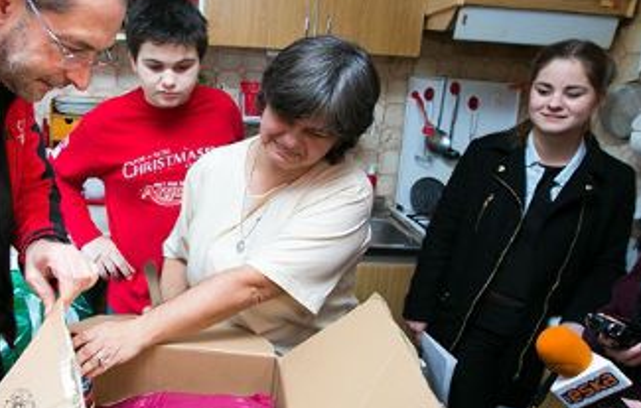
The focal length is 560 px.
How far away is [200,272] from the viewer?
1.18 metres

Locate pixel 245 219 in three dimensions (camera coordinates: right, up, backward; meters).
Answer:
(-0.16, -0.03, -1.14)

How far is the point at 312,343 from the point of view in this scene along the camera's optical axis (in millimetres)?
952

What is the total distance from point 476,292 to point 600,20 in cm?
127

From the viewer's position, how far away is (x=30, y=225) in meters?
0.96

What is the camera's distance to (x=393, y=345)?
829mm

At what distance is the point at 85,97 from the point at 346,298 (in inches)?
68.3

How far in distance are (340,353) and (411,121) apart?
2.11 m

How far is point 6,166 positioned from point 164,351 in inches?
16.4

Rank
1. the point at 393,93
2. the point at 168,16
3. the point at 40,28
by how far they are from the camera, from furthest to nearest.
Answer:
the point at 393,93, the point at 168,16, the point at 40,28

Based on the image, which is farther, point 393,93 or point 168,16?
point 393,93

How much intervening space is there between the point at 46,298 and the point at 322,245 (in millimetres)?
494

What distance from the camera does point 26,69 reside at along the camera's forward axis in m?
0.70

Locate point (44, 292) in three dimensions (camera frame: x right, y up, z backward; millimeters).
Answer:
(-443, -143, -825)

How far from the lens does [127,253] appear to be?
1.55 metres

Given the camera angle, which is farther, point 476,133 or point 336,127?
point 476,133

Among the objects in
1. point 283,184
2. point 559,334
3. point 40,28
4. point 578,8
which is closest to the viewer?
point 40,28

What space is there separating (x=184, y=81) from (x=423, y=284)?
3.04 feet

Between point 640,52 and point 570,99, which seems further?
point 640,52

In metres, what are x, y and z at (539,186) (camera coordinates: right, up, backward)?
(0.56, 0.05, -1.63)

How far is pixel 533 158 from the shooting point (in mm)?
1658

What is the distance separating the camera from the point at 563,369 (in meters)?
0.92

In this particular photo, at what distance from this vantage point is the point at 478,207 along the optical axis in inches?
66.4
